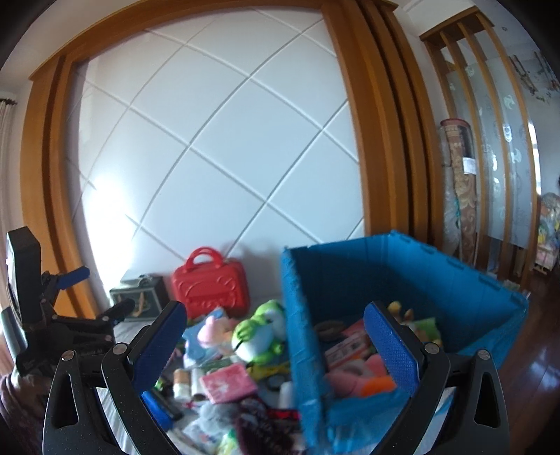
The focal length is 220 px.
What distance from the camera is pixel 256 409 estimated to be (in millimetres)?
356

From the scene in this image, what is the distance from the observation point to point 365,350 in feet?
1.48

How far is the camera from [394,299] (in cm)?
64.4

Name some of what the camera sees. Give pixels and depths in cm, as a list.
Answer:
- blue crate [455, 290]: 36.1 cm

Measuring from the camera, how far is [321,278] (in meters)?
0.71

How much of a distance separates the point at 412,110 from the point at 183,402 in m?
1.43

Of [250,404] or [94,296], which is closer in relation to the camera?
[250,404]

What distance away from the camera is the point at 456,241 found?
894mm

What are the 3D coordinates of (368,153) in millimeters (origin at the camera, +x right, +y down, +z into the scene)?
(399, -369, 814)

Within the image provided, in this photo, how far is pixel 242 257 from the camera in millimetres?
956

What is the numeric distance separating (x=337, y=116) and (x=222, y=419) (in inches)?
45.77

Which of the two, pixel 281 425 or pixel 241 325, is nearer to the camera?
pixel 281 425

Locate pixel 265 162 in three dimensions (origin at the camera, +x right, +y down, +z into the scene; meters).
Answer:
(-0.044, -0.324, 0.880)

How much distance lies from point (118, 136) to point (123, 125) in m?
0.06

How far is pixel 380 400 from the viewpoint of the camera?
6.13 inches

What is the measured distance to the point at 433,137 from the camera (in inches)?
31.20

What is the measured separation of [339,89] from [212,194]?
79.4 centimetres

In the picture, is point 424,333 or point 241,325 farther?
point 241,325
